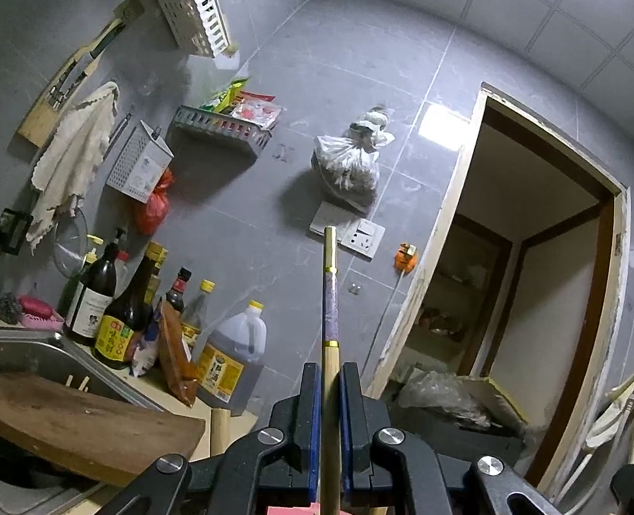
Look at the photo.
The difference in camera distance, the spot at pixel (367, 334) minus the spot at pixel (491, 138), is -681 millimeters.
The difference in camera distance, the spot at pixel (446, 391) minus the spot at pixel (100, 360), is 662 millimeters.
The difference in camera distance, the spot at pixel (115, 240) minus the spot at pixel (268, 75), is -317 millimeters.
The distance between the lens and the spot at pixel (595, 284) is 878 millimeters.
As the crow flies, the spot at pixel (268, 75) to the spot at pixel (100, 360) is 934 millimeters.
